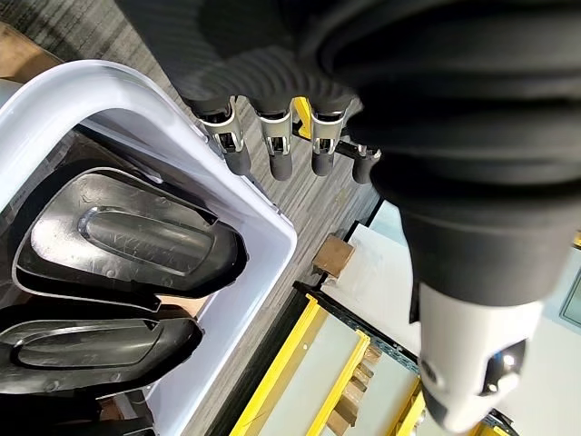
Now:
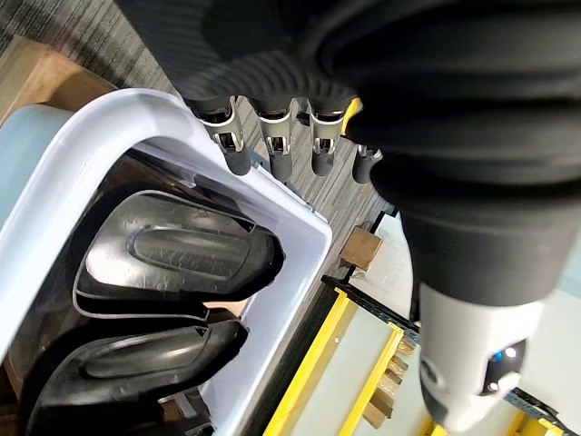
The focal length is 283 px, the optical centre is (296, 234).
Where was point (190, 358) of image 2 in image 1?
[137, 356]
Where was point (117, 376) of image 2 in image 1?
[53, 367]
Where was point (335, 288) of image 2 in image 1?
[306, 294]
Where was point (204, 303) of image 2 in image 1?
[157, 295]
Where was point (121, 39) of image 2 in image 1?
[94, 24]
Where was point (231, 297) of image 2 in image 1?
[188, 294]
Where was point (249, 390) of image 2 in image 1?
[202, 391]
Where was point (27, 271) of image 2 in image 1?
out of view
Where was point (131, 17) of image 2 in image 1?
on the gripper
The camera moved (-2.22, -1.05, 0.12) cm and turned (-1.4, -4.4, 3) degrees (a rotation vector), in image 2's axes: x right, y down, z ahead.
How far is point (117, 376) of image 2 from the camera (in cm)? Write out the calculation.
Match in image 1: (53, 367)
Lens distortion: small
Without the rotation = (53, 367) rotated by (1.4, 4.4, -3) degrees = (97, 362)
Shift in x = 97 − 117 = -20 px
Pixels from centre = 97 − 296 = -199 px
Depth = (focal length × move right − pixels from centre × move ahead) / shift = (283 × (-2.22) − (-199) × 0.12) / (-20) = (-628.26 − (-23.88)) / (-20) = -604.38 / (-20) = 30.2 cm
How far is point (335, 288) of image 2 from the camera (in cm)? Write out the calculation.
Match in image 1: (306, 294)
Lens distortion: small
Without the rotation = (306, 294) rotated by (1.4, 4.4, -3) degrees = (331, 286)
Shift in x = 331 − 335 = -4 px, too small to triangulate
Depth ≈ 162.0 cm
